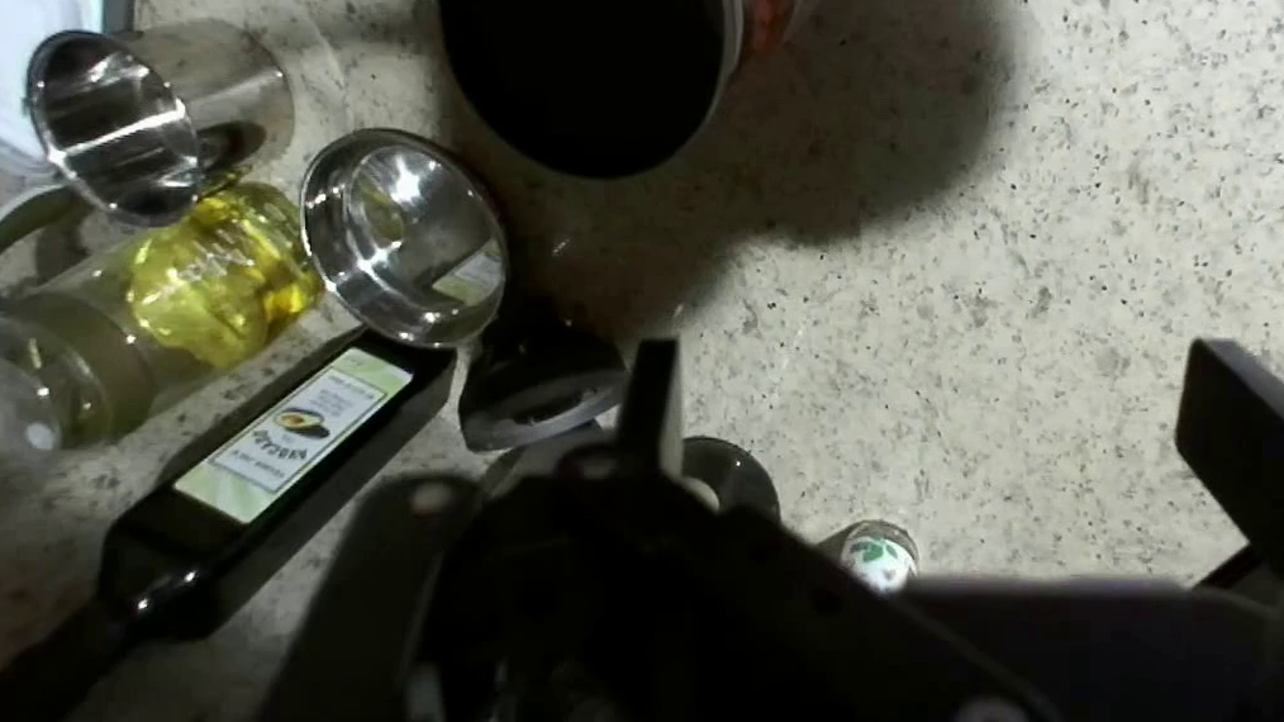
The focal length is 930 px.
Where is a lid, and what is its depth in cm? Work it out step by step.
Position in the image: (405, 242)
Opposite edges: (325, 148), (486, 327)
Size in pixels = √((486 - 325)² + (327 - 148)²) = 241 px
Actual size ≈ 13.2 cm
Depth = focal length × actual size / size in pixels = 930 × 13.2 / 241 = 50.9 cm
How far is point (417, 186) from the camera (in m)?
0.532
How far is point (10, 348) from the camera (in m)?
0.423
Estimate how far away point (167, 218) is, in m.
0.487
